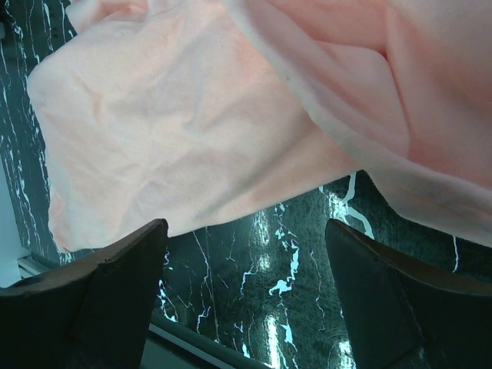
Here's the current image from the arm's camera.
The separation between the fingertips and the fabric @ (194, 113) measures 10cm.
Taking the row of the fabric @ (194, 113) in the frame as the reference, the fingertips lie below it.
